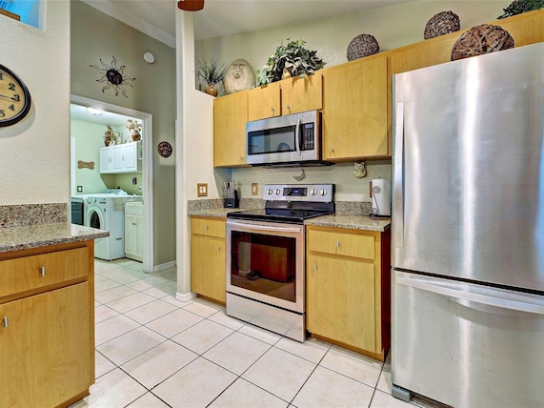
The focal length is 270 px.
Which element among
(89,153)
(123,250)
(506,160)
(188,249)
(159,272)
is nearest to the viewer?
(506,160)

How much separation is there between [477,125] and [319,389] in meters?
1.54

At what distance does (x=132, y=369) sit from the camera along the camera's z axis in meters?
1.67

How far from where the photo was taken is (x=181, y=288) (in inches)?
106

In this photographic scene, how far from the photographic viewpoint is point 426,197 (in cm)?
133

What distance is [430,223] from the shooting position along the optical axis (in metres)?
1.33

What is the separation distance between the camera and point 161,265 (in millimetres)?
3615

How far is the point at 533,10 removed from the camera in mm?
1546

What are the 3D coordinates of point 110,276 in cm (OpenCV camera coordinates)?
(-200, 90, 338)

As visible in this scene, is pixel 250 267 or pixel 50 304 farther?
pixel 250 267

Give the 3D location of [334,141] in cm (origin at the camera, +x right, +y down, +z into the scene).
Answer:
(50, -49, 216)

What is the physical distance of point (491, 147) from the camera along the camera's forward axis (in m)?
1.18

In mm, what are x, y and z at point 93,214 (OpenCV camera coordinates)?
(-2796, 173, 4288)

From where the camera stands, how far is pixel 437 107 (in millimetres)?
1290

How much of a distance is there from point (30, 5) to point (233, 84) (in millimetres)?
1565

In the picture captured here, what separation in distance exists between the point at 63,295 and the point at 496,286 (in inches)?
77.4

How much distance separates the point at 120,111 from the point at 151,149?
528 millimetres

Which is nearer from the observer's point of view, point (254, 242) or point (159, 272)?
point (254, 242)

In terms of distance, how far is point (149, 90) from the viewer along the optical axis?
3.40 m

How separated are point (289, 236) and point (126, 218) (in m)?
3.13

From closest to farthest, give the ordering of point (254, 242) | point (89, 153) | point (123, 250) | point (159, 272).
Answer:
1. point (254, 242)
2. point (159, 272)
3. point (123, 250)
4. point (89, 153)

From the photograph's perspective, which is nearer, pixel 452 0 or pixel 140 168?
pixel 452 0

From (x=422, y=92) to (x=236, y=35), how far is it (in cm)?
253
